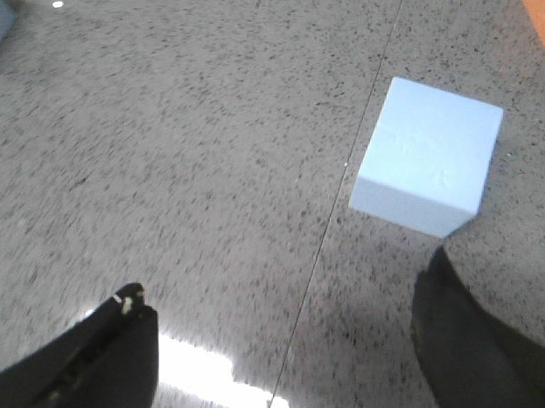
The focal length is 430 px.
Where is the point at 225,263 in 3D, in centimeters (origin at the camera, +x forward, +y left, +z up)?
(27.0, 3.0, -3.7)

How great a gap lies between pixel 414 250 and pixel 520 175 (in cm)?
8.4

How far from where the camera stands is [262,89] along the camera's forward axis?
30.3 centimetres

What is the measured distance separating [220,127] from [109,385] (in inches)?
8.88

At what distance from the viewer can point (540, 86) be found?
288mm

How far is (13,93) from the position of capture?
0.318 meters

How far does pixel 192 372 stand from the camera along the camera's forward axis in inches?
10.00

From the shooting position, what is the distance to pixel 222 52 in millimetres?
315

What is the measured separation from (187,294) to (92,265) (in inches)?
2.57

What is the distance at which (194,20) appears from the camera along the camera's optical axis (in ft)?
1.067

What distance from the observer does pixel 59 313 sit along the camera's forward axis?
10.63 inches

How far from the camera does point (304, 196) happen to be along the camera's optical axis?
279mm

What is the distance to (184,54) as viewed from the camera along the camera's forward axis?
1.039ft

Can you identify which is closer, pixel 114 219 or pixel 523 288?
pixel 523 288

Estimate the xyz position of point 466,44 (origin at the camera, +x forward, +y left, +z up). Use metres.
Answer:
(0.302, -0.136, 0.112)

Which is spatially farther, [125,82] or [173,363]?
[125,82]

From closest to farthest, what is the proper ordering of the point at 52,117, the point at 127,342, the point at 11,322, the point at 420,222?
the point at 127,342
the point at 420,222
the point at 11,322
the point at 52,117

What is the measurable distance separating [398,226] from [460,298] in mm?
175

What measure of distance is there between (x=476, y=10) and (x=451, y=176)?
16.7 centimetres

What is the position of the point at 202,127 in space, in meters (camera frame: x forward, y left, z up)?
(0.298, 0.049, 0.053)

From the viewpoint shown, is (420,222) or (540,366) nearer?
(540,366)

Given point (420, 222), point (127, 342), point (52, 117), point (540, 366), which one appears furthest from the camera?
point (52, 117)

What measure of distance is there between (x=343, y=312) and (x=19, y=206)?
8.78 inches
